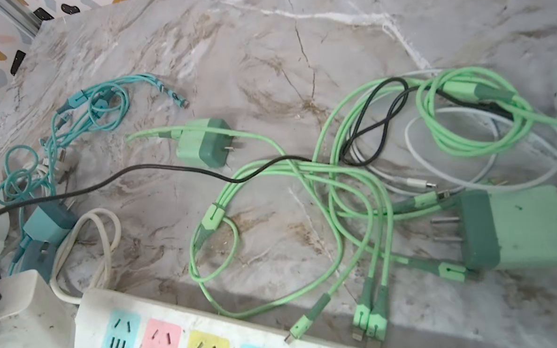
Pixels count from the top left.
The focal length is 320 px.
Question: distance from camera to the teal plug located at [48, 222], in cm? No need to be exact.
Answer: 33

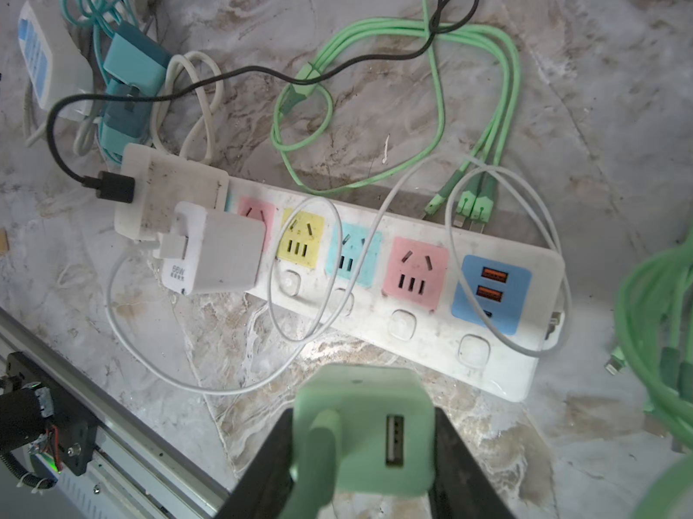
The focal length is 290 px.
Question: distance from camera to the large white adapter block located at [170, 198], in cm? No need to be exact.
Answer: 19

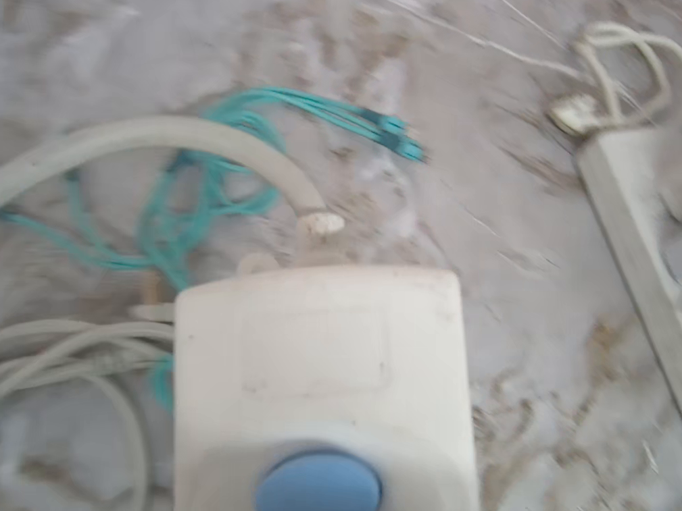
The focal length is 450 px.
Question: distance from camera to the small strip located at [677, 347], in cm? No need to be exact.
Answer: 29

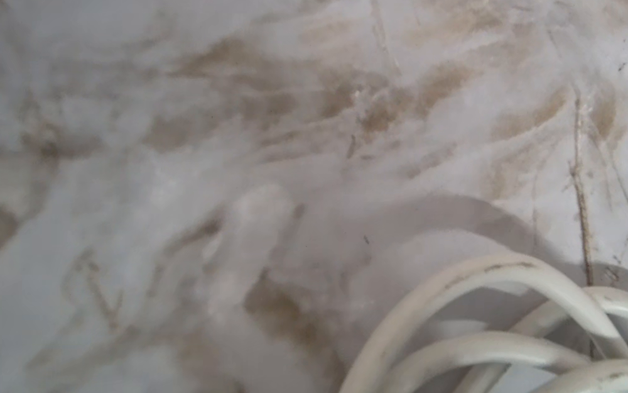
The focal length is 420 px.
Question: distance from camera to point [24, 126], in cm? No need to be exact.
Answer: 9

